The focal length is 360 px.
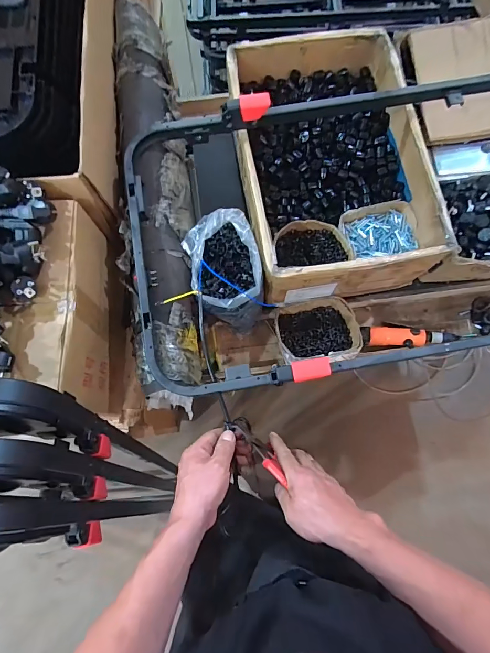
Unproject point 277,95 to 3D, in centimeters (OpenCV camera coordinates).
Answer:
(7.4, -52.1, 81.9)

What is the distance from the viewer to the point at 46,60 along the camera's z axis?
0.59 metres

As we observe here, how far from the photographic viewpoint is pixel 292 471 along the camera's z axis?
1.684 ft

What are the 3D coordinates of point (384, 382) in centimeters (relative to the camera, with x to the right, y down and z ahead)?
(52.3, 20.9, 136.1)

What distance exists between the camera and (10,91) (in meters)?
0.57

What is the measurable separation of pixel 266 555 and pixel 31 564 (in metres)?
1.25

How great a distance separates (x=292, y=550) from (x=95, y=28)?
0.95 m

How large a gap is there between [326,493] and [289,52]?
0.87 m

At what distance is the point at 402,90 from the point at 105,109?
555 millimetres

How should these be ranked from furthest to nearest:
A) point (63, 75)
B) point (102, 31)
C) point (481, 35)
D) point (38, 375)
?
point (481, 35)
point (102, 31)
point (63, 75)
point (38, 375)

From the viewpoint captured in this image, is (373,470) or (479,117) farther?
(373,470)

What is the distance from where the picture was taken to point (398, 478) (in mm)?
1259

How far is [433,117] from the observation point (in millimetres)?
816

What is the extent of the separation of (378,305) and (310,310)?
18.9 cm

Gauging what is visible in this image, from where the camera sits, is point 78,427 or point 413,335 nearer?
point 78,427

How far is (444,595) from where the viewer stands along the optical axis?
372 millimetres

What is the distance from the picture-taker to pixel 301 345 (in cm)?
76.4

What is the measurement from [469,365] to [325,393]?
60.2 centimetres

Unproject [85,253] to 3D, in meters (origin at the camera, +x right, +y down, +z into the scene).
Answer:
(-0.262, -0.120, 0.600)

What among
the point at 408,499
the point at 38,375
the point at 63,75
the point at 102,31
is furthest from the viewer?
the point at 408,499

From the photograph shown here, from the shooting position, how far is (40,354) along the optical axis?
0.53 metres

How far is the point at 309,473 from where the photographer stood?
19.88 inches
